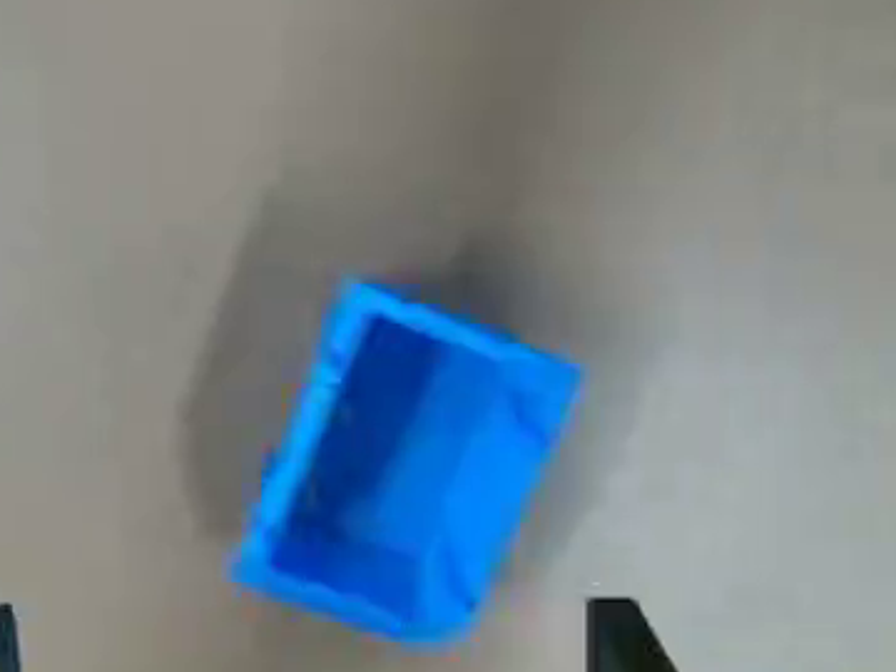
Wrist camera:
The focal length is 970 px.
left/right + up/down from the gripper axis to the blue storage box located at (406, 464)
Right by 1.2 in, then down by 3.7 in
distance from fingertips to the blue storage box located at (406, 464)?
Around 14.6 in
